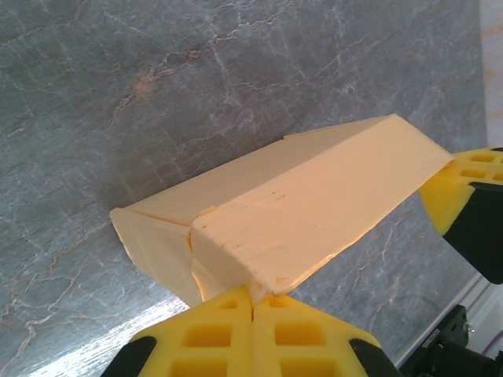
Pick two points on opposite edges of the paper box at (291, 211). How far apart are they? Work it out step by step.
Physical span ≈ 18.5 cm
Edges: (147, 273), (441, 148)
Apparent span = √((441 - 147)² + (273 - 148)²) = 319 px
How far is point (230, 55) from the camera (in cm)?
23.2
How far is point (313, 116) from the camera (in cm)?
28.4
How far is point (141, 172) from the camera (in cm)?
19.8
